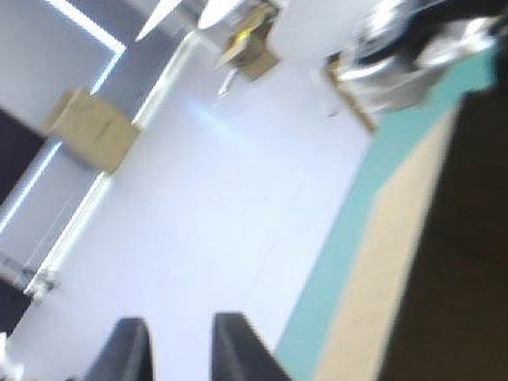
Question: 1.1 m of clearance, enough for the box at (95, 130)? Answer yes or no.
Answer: Yes.

